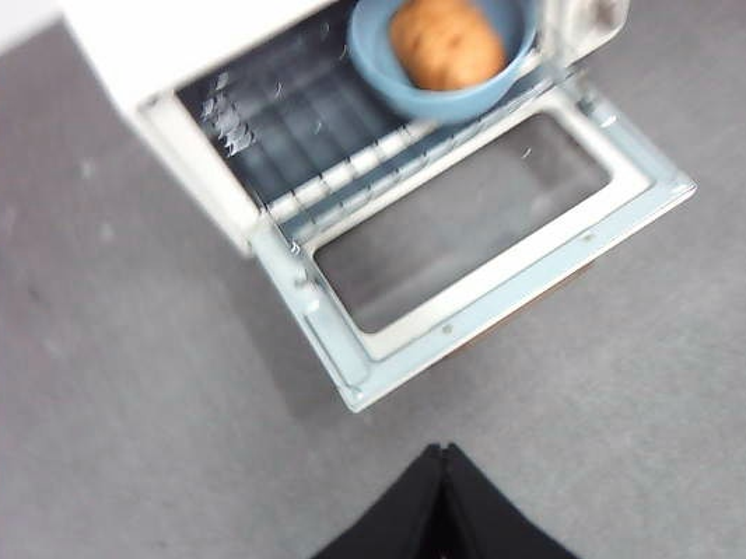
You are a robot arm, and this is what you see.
Prompt: Left or right of the claw is the oven at column 195, row 42?
Response: left

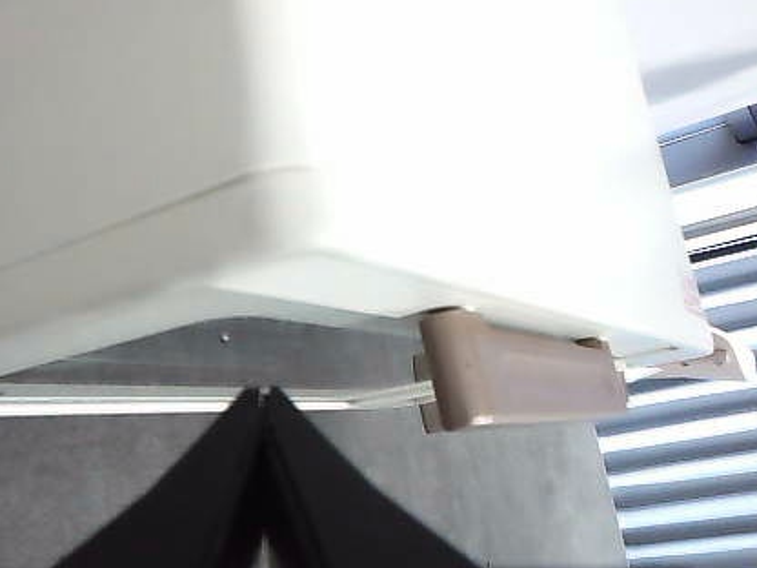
Prompt: Left or right of the claw is the handle at column 519, row 374?
Response: right

